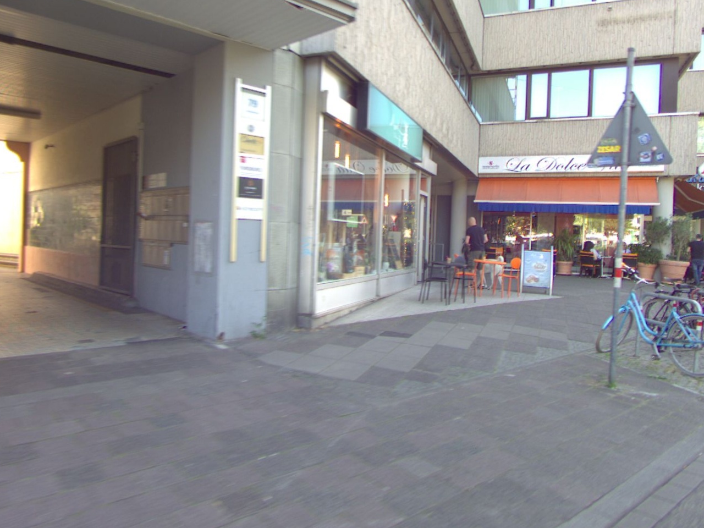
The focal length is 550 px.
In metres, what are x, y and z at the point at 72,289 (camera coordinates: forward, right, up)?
(10.97, -5.76, -0.50)

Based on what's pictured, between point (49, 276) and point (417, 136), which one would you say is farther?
point (49, 276)

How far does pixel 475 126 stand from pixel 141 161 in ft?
43.6

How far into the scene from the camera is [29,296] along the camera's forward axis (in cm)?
948

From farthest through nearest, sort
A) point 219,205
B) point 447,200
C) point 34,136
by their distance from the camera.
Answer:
point 447,200 → point 34,136 → point 219,205

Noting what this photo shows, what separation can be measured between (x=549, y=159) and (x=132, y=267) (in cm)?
1566

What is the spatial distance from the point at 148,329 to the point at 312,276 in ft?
7.40

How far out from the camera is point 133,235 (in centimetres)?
902

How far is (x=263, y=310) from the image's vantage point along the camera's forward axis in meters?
6.99

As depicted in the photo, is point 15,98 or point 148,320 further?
point 15,98

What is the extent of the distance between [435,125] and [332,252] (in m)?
5.68

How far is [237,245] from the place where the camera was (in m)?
6.68

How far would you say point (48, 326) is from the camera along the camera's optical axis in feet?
22.3

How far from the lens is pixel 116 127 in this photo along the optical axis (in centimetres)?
993

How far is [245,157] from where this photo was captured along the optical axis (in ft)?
21.9

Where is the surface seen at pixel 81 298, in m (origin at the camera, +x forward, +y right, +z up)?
(9.62, -4.90, -0.60)

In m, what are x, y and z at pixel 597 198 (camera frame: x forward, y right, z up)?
(18.88, 8.25, 2.15)

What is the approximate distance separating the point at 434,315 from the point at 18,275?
10701 mm

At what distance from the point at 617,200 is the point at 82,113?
1636 cm

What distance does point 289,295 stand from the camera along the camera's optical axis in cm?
727

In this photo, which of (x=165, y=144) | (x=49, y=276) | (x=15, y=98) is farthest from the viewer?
(x=49, y=276)

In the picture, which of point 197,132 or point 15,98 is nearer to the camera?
point 197,132

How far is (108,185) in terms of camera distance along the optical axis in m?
9.89
